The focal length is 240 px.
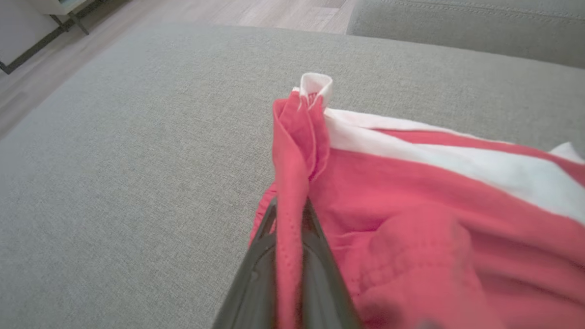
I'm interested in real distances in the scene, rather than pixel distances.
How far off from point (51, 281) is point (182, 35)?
0.37 m

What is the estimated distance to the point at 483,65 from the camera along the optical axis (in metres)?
0.21

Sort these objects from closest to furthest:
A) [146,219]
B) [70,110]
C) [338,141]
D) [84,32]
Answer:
[338,141]
[146,219]
[70,110]
[84,32]

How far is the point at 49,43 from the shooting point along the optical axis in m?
1.83

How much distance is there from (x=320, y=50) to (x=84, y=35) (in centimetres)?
229.6

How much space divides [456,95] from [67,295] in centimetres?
34.3

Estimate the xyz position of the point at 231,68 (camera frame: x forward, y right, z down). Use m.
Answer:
(0.288, -0.071, -0.111)

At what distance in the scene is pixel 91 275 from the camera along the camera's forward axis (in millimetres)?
174

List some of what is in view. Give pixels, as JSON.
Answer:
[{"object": "garment", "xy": [404, 217]}]

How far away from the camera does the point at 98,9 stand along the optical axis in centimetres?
199.5

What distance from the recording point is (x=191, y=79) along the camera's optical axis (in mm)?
295

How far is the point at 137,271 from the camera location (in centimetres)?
16.5

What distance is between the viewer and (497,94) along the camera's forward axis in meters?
0.19

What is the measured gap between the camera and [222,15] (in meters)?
1.33

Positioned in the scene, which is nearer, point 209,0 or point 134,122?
point 134,122

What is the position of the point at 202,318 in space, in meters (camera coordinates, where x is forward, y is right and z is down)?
(0.137, -0.055, 0.093)

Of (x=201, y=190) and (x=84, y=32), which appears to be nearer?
(x=201, y=190)

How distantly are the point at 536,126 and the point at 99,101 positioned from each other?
1.517 ft
